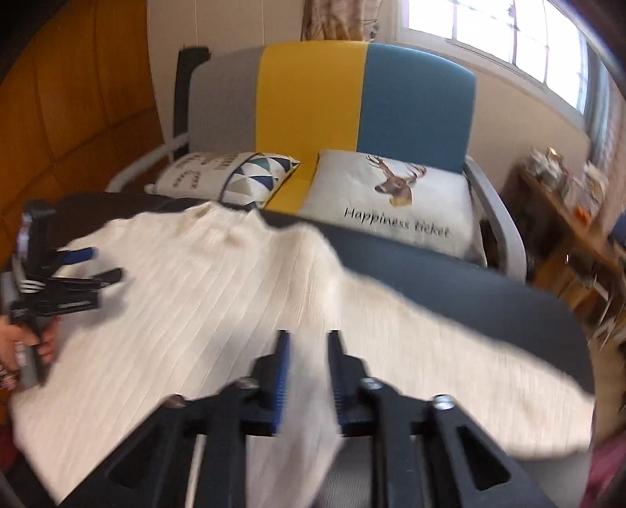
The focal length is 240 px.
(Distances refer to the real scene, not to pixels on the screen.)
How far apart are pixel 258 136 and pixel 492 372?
0.974m

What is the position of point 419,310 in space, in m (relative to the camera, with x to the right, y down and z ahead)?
(0.136, 0.043, 0.272)

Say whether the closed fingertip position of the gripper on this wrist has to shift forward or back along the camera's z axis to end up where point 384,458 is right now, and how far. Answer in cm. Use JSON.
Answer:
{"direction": "back", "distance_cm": 8.3}

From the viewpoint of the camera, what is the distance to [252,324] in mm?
245

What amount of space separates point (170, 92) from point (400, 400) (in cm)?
174.6

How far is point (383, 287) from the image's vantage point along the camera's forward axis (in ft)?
0.984

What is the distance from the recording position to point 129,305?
0.252 metres

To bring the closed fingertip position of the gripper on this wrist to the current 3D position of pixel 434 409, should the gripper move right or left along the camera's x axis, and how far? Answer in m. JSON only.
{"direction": "right", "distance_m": 0.041}

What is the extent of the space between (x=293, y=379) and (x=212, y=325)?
4.13 inches

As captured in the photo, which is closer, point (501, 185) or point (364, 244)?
point (364, 244)

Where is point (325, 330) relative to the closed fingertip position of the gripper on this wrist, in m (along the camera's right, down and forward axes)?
(0.016, 0.020, 0.111)

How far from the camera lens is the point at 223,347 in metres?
0.226

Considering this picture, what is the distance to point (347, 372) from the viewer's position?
90 mm

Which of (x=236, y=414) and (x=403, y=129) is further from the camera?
(x=403, y=129)

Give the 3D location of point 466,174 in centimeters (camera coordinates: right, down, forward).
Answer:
(53.9, -34.5, 63.6)

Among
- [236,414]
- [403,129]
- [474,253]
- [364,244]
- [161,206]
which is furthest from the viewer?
[403,129]

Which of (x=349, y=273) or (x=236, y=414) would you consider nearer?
(x=236, y=414)

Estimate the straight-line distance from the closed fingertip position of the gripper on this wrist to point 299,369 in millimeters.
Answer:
99

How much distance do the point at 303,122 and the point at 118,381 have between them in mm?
871

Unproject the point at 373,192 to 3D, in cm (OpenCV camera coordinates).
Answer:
(17.2, -22.1, 60.1)

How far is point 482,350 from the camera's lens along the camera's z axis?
8.84 inches

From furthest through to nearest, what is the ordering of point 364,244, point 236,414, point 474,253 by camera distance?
1. point 474,253
2. point 364,244
3. point 236,414

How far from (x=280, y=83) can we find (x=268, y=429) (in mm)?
947

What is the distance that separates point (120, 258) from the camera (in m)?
0.315

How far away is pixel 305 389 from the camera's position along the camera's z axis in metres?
0.201

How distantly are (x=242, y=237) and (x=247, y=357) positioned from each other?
0.563 feet

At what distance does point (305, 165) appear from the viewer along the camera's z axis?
82.8 centimetres
